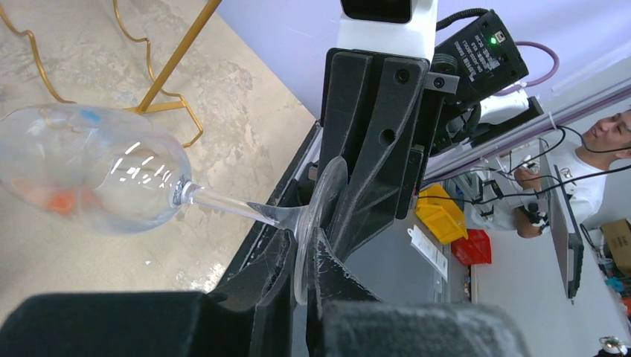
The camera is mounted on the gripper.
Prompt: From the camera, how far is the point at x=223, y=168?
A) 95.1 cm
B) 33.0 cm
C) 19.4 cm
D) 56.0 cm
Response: D) 56.0 cm

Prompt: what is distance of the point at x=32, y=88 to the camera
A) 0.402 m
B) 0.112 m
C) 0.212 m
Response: A) 0.402 m

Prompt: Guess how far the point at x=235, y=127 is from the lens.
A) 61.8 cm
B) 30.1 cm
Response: A) 61.8 cm

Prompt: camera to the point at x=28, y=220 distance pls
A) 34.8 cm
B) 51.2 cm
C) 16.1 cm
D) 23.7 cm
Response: A) 34.8 cm

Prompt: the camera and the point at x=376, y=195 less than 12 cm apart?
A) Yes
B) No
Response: B) No

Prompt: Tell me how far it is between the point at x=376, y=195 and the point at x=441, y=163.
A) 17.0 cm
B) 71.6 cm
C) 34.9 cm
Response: B) 71.6 cm

